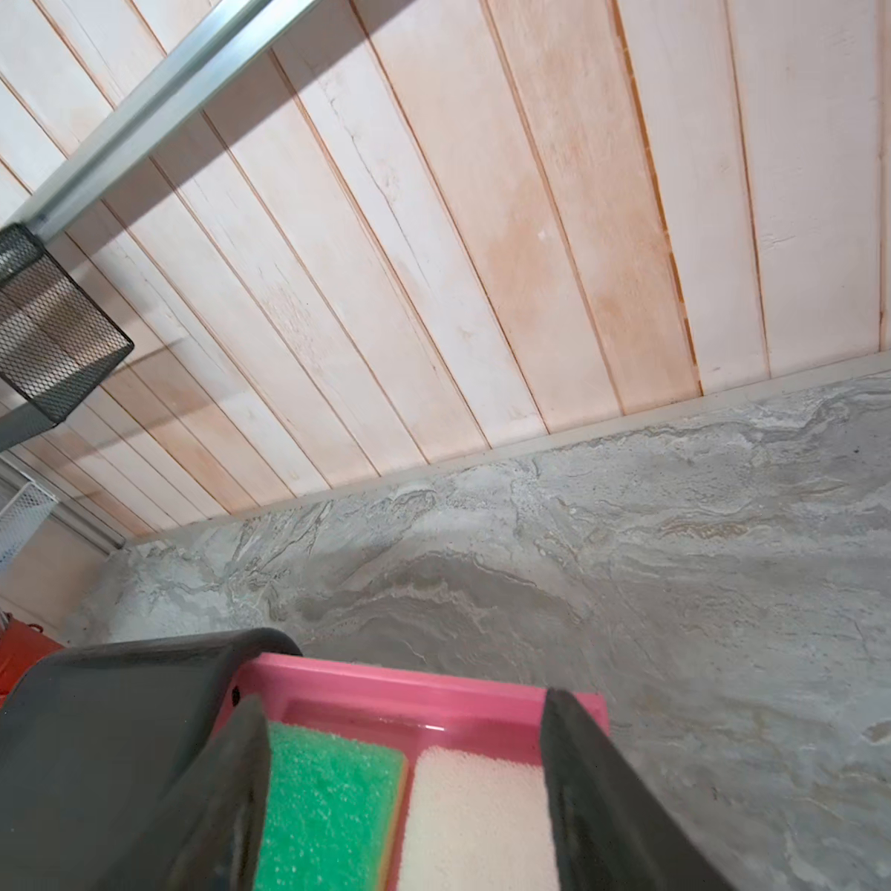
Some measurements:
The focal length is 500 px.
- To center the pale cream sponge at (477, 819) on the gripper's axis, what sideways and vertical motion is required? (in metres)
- right 0.024 m and down 0.119 m
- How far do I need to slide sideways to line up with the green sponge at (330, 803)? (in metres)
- left 0.035 m
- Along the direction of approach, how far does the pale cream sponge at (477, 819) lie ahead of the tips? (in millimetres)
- 48 mm
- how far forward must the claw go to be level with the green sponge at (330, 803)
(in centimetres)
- 6.1 cm
